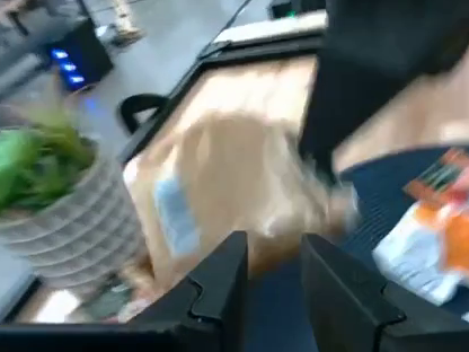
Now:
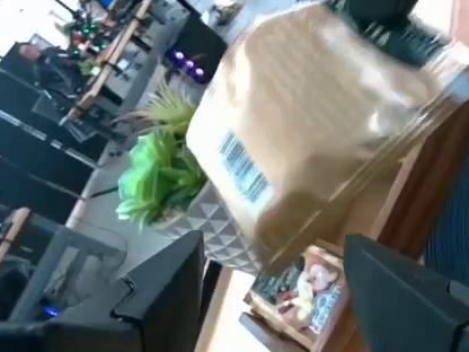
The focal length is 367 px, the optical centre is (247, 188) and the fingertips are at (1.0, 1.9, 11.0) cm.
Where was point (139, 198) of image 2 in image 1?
out of view
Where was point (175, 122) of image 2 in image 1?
[50, 130]
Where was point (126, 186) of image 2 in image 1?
out of view
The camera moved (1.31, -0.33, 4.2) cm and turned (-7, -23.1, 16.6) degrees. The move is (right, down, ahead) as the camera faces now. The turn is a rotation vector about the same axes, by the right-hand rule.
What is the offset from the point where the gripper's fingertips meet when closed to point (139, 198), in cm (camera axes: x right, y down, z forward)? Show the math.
Same point in image 1: out of view, so can't triangulate
Depth by eye ~ 32.7 cm
Right of the camera = (x - centre x) * depth / focal length = (139 - 247) * 32.7 / 367 = -9.6 cm
Down from the camera = (y - centre y) * depth / focal length = (198 - 188) * 32.7 / 367 = 0.9 cm
From the fingertips = (right, down, depth) - fingertips = (-9.6, 0.9, 32.7) - (1.0, 1.9, 11.0) = (-10.6, -1.0, 21.7) cm
Between the fingers? no
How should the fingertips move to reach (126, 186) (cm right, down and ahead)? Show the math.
Same point in image 1: out of view, so can't triangulate
Depth by eye ~ 34.4 cm
Right of the camera = (x - centre x) * depth / focal length = (126 - 247) * 34.4 / 367 = -11.3 cm
Down from the camera = (y - centre y) * depth / focal length = (186 - 188) * 34.4 / 367 = -0.2 cm
From the fingertips = (right, down, depth) - fingertips = (-11.3, -0.2, 34.4) - (1.0, 1.9, 11.0) = (-12.3, -2.1, 23.4) cm
Between the fingers? no
